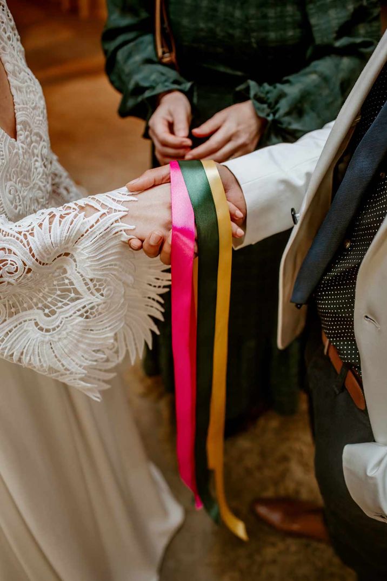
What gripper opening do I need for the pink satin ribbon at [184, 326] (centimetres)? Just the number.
3.3
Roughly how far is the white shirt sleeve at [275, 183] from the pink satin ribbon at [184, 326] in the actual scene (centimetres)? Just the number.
23.9
